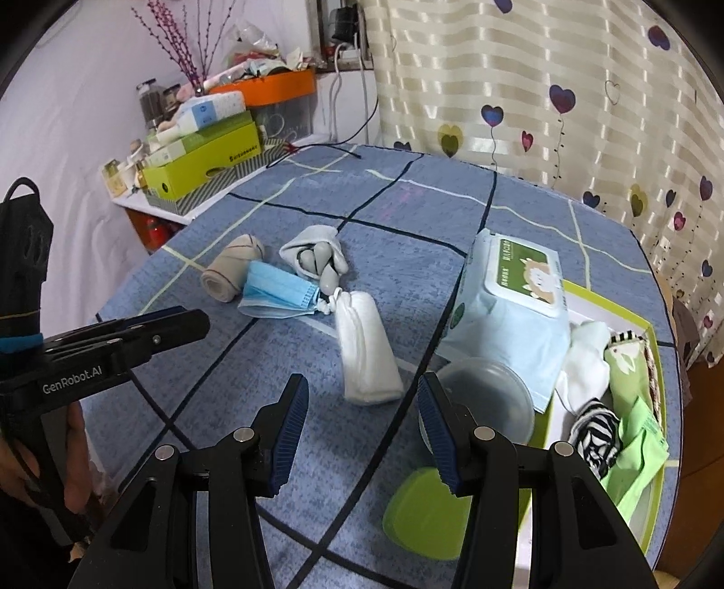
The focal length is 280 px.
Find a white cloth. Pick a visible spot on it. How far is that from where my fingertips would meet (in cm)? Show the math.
Where the fingertips would meet: at (363, 384), depth ≈ 12.9 cm
White cloth: at (373, 379), depth ≈ 19.3 cm
Forward = object depth - fingertip depth = 19.3 - 12.9 = 6.4 cm
Right of the fingertips ≈ 0.8 cm
Down from the fingertips ≈ 1.4 cm
Straight-line distance = √(forward² + right² + down²) = √(6.4² + 0.8² + 1.4²) = 6.6 cm
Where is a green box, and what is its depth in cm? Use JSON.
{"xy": [172, 181], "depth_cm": 43.1}
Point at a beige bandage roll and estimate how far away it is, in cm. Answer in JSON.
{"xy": [225, 279], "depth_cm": 25.4}
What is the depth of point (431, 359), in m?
0.225
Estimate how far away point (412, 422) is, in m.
0.193
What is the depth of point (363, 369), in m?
0.197
